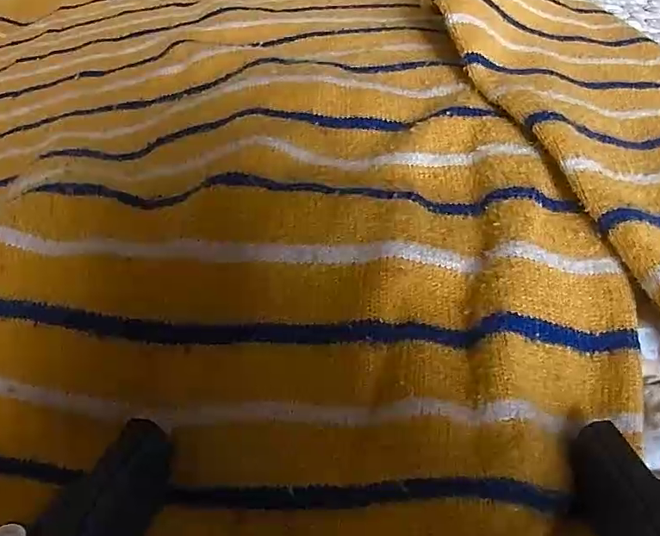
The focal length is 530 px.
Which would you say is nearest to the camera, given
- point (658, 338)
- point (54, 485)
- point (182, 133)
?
point (54, 485)

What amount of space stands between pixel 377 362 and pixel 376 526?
0.121 ft

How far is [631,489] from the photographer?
0.08 metres

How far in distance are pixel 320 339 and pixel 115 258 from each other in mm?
57

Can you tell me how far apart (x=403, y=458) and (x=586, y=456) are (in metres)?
0.04

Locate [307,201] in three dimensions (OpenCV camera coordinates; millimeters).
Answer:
(-6, -18, 142)

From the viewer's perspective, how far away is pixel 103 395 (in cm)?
11.1

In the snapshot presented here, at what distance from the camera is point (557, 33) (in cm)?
22.1

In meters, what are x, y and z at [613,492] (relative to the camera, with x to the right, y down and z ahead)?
(0.051, 0.041, 0.079)

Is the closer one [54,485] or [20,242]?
[54,485]

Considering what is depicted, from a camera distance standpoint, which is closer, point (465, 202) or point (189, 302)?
point (189, 302)

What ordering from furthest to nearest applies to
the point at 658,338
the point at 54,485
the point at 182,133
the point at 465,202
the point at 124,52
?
the point at 124,52 → the point at 182,133 → the point at 465,202 → the point at 658,338 → the point at 54,485

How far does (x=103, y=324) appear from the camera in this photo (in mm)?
119

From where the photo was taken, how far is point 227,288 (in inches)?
4.94

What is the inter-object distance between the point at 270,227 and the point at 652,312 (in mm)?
106

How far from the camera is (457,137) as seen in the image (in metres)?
0.17

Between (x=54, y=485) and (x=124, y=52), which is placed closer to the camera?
(x=54, y=485)

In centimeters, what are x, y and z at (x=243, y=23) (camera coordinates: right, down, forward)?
(-4.5, -12.2, 24.4)

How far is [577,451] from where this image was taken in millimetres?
94

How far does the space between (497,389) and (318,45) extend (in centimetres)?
17.3

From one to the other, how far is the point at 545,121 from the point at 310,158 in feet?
0.25

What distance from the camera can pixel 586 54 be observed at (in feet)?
0.70

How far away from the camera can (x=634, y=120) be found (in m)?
0.18
